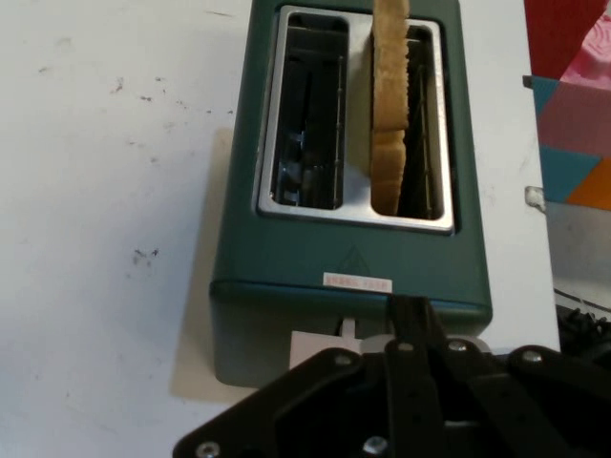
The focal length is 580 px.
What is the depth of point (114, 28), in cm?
51.8
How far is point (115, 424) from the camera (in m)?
0.361
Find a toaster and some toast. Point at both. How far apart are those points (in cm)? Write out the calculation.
Toaster: pixel (287, 287), depth ~ 24.5 cm
Toast: pixel (389, 106), depth ~ 25.0 cm
Offset in the image plane ~ 8.9 cm
Depth offset = 25.0 - 24.5 = 0.5 cm
Distance = sqrt(offset in the image plane**2 + depth offset**2) = sqrt(8.9**2 + 0.5**2) = 8.9 cm
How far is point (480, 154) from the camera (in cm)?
49.0
